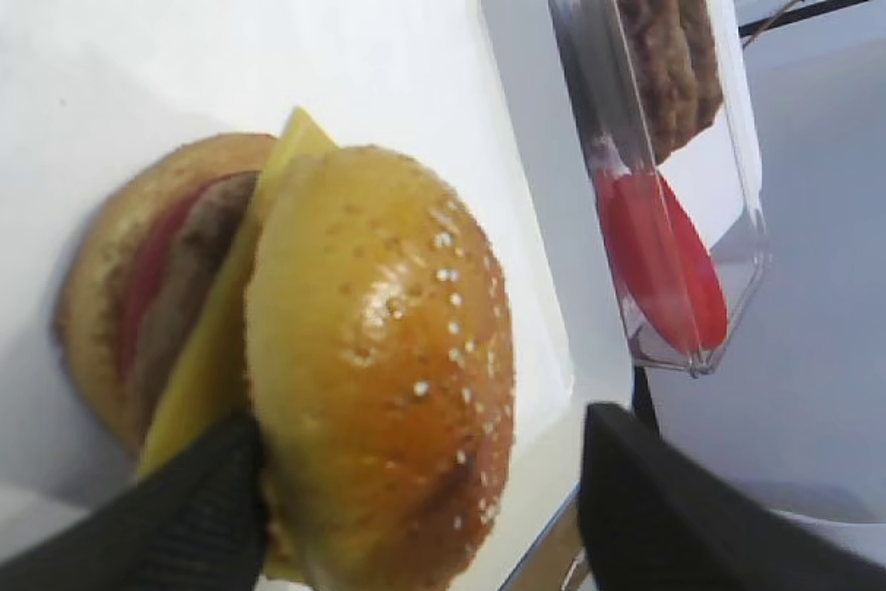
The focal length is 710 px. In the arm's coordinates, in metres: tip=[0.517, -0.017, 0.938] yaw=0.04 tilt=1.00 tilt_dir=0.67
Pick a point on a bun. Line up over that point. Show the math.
Bun: at (380, 329)
Where the gripper would land: (425, 483)
Gap right in the image ~ -0.018 m
Gap up in the image ~ 0.024 m
Image right, in the arm's axes = (cos(yaw), sin(yaw)) = (cos(0.04), sin(0.04)) = (0.999, 0.040)
Image up, in the arm's axes = (-sin(yaw), cos(yaw)) = (-0.040, 0.999)
Move = gap right * image right + gap up * image up = -0.018 * (0.999, 0.040) + 0.024 * (-0.040, 0.999) = (-0.019, 0.023) m
Target = tip + move = (0.517, -0.017) + (-0.019, 0.023) = (0.498, 0.006) m
Length of the move = sqrt((-0.019)**2 + 0.023**2) = 0.030 m
Lined up to begin with (within 0.02 m)? 0.030 >= 0.02, so no
